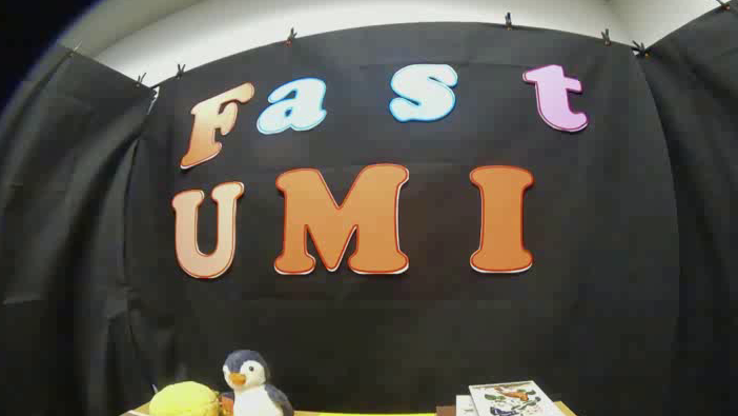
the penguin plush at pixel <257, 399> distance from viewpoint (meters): 0.568
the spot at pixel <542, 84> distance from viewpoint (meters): 0.891
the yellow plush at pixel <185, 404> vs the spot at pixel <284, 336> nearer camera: yellow plush at pixel <185, 404>
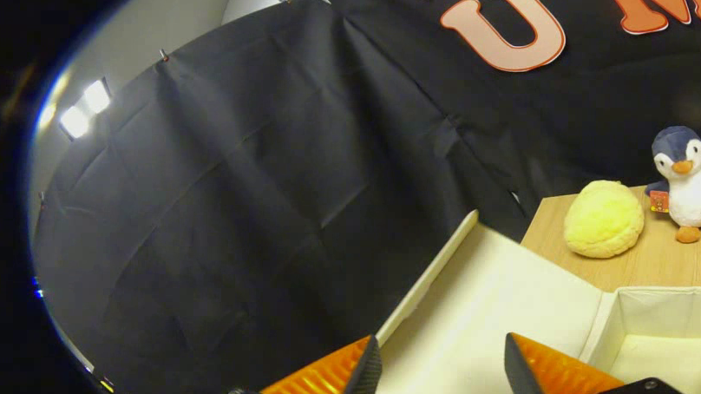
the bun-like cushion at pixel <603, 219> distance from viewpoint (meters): 0.330
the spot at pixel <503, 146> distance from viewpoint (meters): 0.838
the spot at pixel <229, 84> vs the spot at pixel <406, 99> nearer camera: spot at pixel <229, 84>
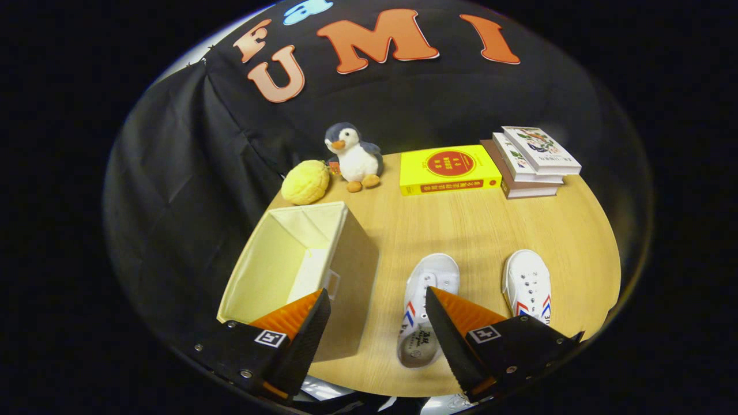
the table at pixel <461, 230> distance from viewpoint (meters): 0.360
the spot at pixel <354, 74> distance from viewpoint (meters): 0.487
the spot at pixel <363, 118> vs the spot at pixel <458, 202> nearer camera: spot at pixel <458, 202>
